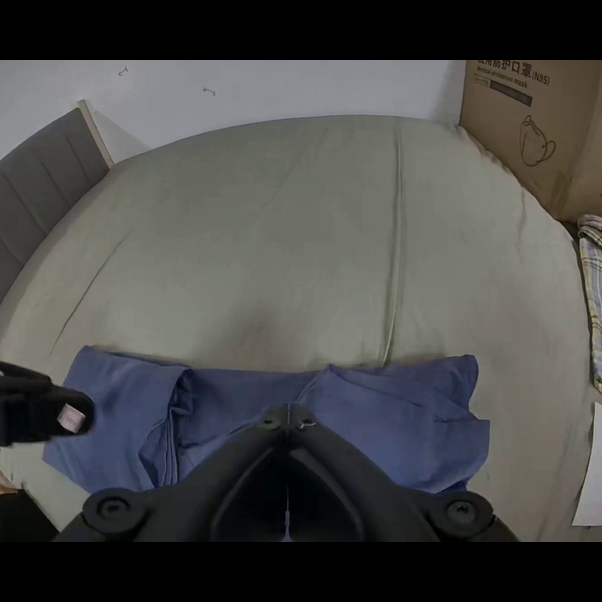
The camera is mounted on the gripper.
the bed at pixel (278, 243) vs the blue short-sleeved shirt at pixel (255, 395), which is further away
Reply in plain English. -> I'd go with the bed.
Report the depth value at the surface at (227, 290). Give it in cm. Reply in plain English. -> Its depth is about 30.6 cm.
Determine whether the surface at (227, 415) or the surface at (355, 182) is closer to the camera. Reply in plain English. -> It's the surface at (227, 415).
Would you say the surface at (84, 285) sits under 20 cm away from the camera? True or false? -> False.
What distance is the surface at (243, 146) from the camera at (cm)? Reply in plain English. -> That's 61.6 cm.
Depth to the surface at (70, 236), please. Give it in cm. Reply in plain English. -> Estimated at 49.8 cm.
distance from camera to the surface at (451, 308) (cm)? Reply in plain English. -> About 25.8 cm.
